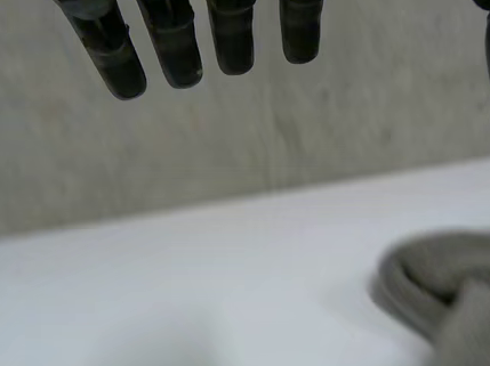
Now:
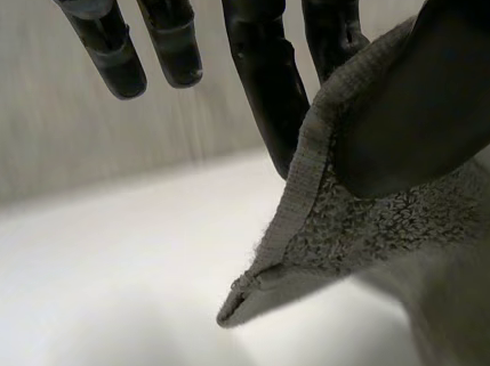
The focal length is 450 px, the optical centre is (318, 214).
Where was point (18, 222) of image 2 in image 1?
[126, 231]
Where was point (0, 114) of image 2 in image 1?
[121, 142]
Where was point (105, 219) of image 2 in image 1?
[193, 235]
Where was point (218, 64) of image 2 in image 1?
[297, 107]
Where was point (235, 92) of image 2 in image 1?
[309, 131]
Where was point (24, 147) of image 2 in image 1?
[135, 169]
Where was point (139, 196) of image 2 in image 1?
[221, 217]
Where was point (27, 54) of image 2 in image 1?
[146, 96]
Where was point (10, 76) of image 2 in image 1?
[132, 113]
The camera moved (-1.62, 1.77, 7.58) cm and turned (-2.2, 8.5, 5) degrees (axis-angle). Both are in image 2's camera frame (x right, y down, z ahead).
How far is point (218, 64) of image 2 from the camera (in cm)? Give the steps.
Match in image 1: (297, 107)
Lens distortion: small
Corrected for the turn = (297, 107) rotated by (2.2, -8.5, -5) degrees = (218, 92)
Shift in y = 92 - 64 = 28 px
Pixels from centre = 92 - 214 = -122 px
Depth = (focal length × move down - pixels from centre × move ahead) / shift = (450 × 1.77 - (-122) × 7.58) / 28 = (796.5 - (-924.76)) / 28 = 1721.26 / 28 = 61.5 cm
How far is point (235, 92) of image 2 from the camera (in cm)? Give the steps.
Match in image 1: (309, 131)
Lens distortion: small
Corrected for the turn = (309, 131) rotated by (2.2, -8.5, -5) degrees = (233, 116)
Shift in y = 116 - 92 = 24 px
Pixels from centre = 116 - 214 = -98 px
Depth = (focal length × move down - pixels from centre × move ahead) / shift = (450 × 1.77 - (-98) × 7.58) / 24 = (796.5 - (-742.84)) / 24 = 1539.34 / 24 = 64.1 cm
